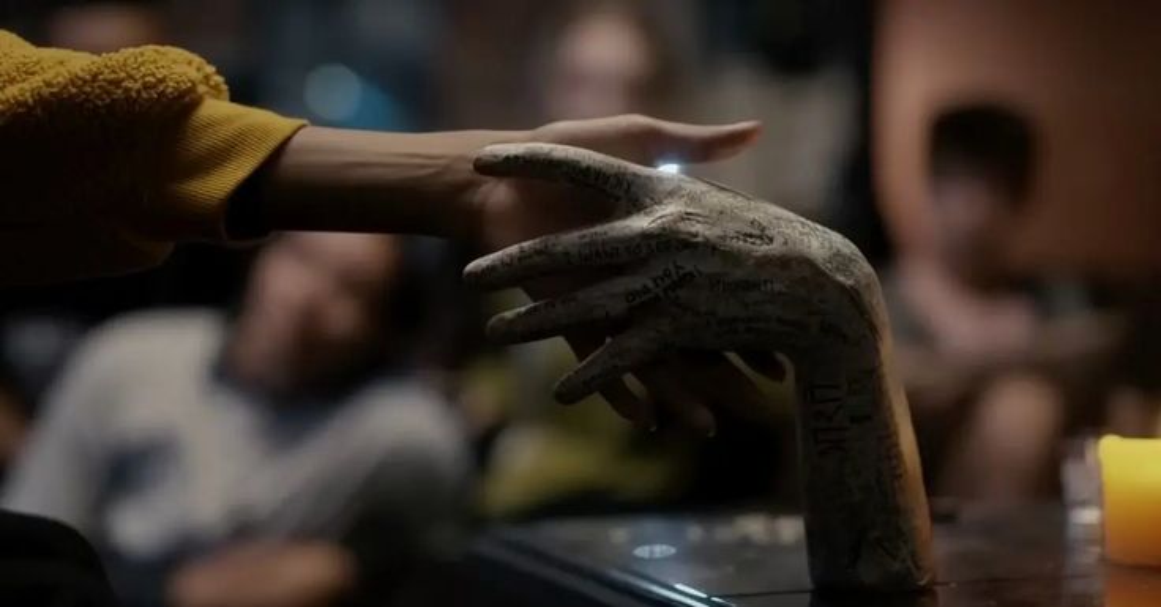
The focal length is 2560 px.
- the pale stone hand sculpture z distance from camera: 106.7 cm
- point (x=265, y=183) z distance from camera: 108.3 cm
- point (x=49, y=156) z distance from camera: 106.1 cm
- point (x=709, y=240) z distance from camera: 106.5 cm
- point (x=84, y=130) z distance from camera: 105.7 cm
